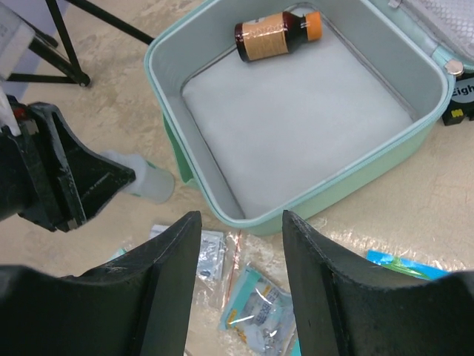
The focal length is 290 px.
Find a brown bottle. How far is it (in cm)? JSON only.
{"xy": [275, 35], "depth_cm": 33.1}
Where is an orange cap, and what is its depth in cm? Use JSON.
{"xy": [313, 18], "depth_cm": 32.4}
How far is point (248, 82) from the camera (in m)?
0.37
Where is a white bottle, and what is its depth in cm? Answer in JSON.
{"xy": [153, 183], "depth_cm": 32.9}
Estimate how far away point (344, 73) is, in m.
0.33
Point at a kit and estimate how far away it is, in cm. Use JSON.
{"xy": [292, 131], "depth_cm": 33.3}
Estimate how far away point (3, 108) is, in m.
0.18
